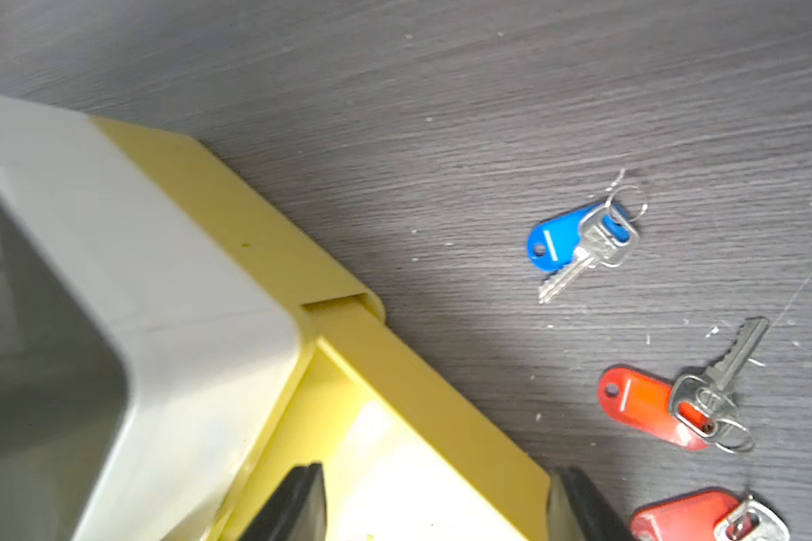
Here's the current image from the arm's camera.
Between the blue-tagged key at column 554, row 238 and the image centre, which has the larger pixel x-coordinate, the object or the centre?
the object
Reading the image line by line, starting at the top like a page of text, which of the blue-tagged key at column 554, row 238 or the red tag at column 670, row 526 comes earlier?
the blue-tagged key
